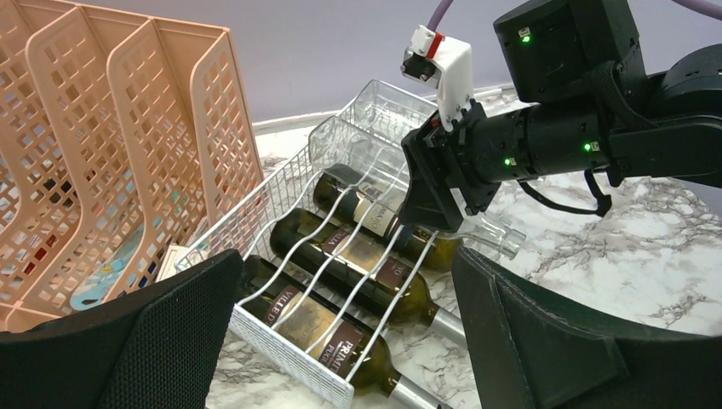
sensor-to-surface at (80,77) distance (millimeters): 390
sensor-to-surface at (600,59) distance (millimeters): 218
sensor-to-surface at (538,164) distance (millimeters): 277
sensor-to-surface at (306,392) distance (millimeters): 419
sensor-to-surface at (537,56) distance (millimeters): 235
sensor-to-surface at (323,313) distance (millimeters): 391
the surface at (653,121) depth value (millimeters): 216
